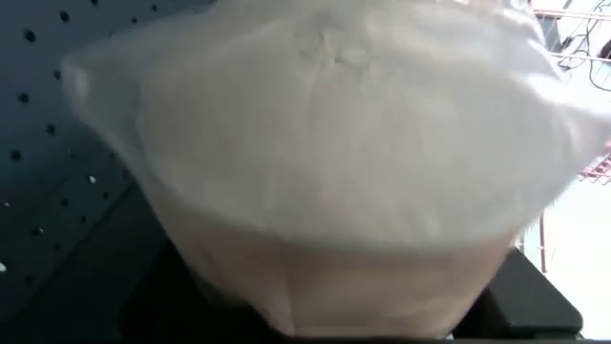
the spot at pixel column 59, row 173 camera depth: 22.2 centimetres.
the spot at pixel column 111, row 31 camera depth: 23.0 centimetres.
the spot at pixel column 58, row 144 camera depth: 21.6 centimetres.
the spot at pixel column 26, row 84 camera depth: 19.0 centimetres.
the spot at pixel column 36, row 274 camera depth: 22.0 centimetres.
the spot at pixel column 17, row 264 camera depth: 21.1 centimetres.
